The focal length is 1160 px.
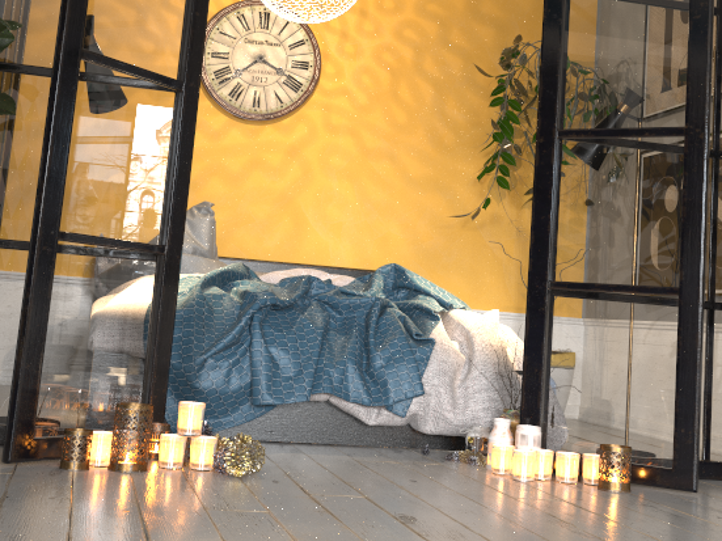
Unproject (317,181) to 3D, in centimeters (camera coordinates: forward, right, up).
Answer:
(677, -25, 52)

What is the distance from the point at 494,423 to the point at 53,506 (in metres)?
1.80

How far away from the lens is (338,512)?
3.02 m

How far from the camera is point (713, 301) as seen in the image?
439cm

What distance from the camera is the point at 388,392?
4.44 m

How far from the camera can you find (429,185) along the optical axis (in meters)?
6.92

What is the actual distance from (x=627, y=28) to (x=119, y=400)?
85.6 inches

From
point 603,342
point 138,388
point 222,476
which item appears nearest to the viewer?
point 222,476

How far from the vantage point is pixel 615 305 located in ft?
13.3

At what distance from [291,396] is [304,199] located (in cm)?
256

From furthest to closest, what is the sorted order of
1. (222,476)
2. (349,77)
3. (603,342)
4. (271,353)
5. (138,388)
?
1. (349,77)
2. (271,353)
3. (603,342)
4. (138,388)
5. (222,476)

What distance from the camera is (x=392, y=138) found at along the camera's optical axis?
22.6 feet

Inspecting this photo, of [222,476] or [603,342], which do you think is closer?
[222,476]

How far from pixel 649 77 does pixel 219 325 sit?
184 centimetres

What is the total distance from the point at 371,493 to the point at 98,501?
32.1 inches

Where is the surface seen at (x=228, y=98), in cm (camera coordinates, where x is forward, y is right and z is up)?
(661, -76, 98)

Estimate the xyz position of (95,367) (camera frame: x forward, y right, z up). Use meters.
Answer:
(3.64, -0.81, -0.29)

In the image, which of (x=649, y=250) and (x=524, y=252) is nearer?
(x=649, y=250)

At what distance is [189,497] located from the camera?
309cm

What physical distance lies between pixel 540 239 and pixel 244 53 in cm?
299

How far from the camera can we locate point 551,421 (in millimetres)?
4167

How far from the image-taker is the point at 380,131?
6.86 m

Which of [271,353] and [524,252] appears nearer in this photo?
[271,353]
